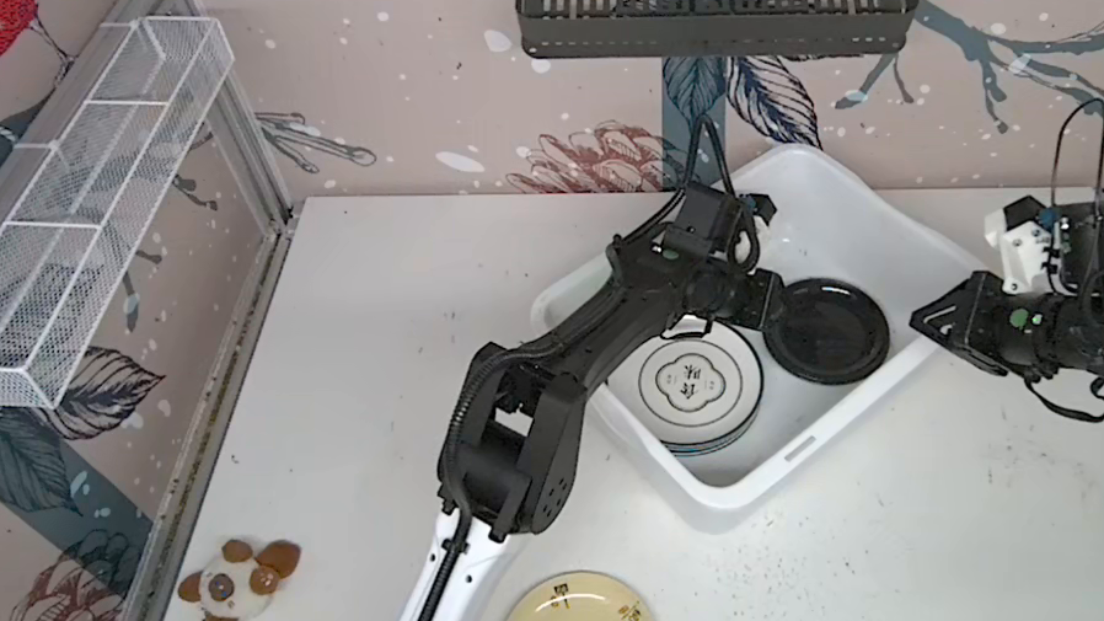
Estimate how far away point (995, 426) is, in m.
1.009
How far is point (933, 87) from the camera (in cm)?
114.5
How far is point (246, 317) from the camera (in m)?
1.185
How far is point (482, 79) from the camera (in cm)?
112.5
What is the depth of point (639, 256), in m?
0.839
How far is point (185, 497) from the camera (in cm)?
101.9
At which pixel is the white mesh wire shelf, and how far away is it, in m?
(78, 191), 0.817 m
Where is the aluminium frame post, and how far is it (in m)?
(170, 4), 0.983 m
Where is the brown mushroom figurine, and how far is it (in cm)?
(231, 583), 86.3 cm
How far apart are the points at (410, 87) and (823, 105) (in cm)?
53.2
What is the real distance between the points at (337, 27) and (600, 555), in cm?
68.8
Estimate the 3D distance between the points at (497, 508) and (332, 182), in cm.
74.2
